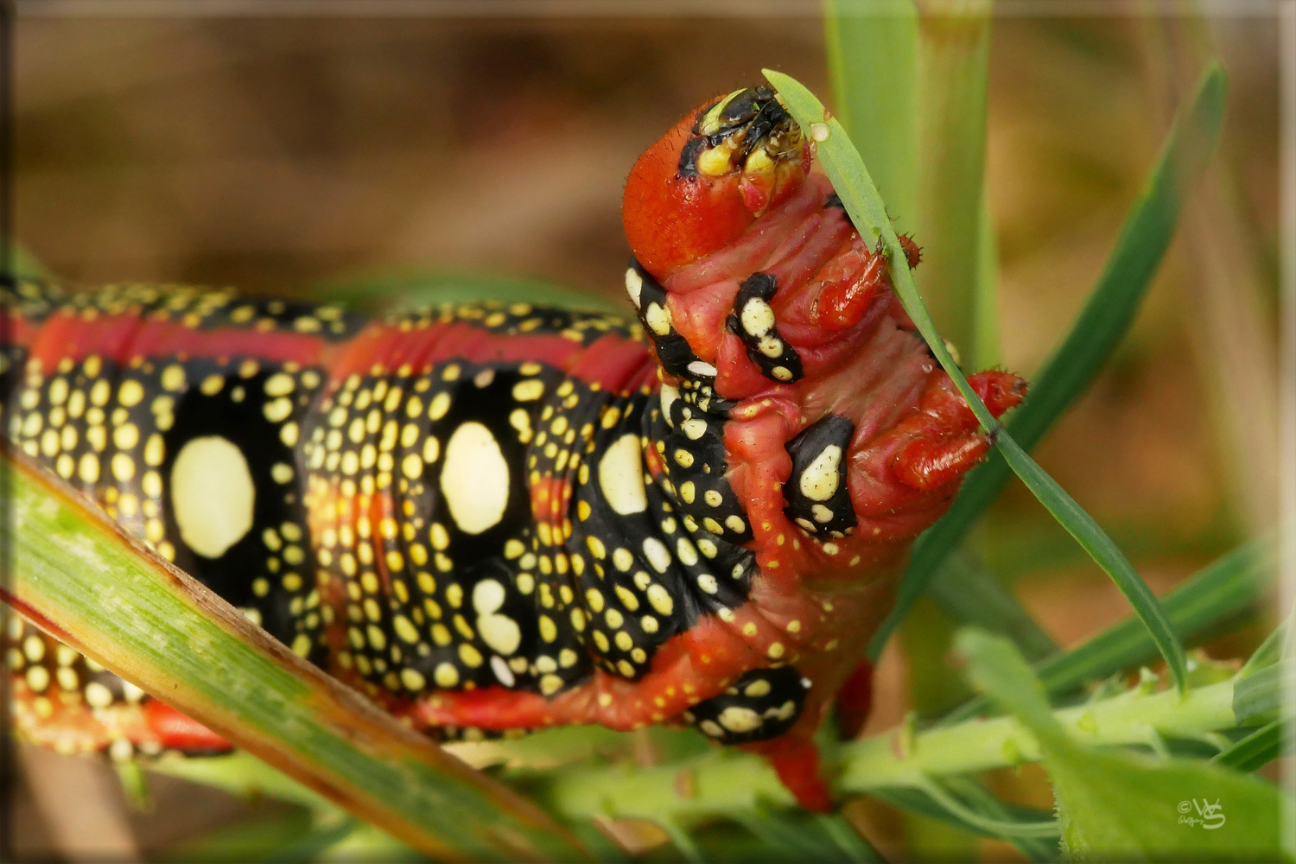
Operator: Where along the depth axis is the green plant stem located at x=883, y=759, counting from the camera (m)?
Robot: 0.056 m
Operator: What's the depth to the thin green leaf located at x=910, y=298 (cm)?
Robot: 4.2 cm
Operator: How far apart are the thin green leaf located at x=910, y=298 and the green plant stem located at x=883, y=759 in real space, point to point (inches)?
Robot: 0.8 in
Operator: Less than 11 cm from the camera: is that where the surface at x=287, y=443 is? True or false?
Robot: True
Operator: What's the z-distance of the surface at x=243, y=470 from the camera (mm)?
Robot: 61 mm
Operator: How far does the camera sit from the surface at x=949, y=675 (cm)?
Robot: 7.5 cm
